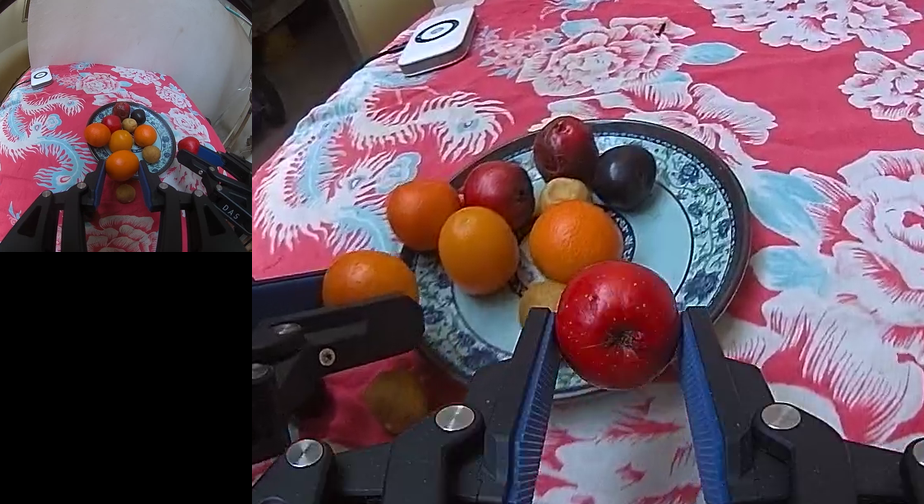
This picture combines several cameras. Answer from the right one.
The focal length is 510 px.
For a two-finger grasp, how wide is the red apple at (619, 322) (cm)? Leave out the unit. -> 2.8
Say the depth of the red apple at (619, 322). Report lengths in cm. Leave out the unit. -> 10.6
